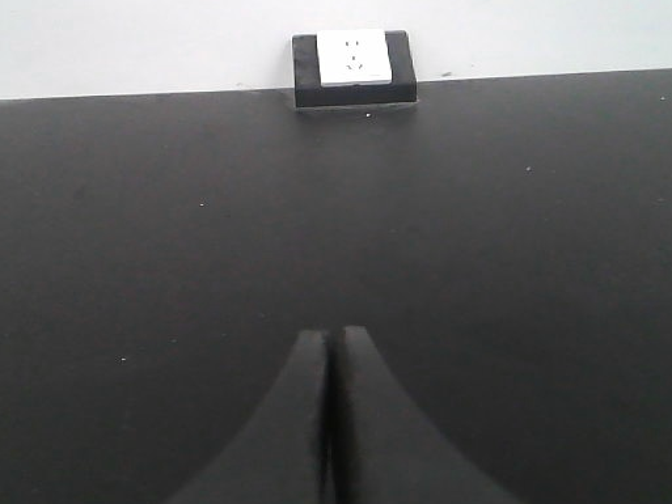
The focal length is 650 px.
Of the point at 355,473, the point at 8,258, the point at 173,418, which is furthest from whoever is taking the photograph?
the point at 8,258

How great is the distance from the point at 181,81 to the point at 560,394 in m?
0.659

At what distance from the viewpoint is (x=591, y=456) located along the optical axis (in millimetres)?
308

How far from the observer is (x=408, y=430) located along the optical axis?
8.4 centimetres

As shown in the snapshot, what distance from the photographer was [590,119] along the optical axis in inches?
27.61

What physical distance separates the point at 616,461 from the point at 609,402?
39mm

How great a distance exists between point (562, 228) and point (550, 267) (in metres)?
0.062

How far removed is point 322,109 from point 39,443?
0.529 m

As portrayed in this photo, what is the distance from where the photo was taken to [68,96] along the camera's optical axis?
2.739 ft

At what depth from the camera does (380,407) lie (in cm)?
8.9

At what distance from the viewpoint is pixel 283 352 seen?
37.8 cm

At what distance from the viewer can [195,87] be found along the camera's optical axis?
84.1cm

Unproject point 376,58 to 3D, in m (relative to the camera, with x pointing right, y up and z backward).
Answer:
(0.050, 0.238, -0.779)

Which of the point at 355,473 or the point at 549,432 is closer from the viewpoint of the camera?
the point at 355,473

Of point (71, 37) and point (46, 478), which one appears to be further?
point (71, 37)

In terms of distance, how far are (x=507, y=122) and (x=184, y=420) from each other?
50.7cm

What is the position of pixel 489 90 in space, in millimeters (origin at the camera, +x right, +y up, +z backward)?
(193, 204, -806)

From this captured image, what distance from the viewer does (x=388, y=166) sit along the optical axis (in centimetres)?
60.8

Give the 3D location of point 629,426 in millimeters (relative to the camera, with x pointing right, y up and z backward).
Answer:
(143, -84, -323)

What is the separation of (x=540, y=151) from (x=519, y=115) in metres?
0.105

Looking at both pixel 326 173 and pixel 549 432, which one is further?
pixel 326 173

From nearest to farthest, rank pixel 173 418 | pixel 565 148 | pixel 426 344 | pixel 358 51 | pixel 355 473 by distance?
pixel 355 473 → pixel 173 418 → pixel 426 344 → pixel 565 148 → pixel 358 51

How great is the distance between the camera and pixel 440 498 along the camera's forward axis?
0.225 ft
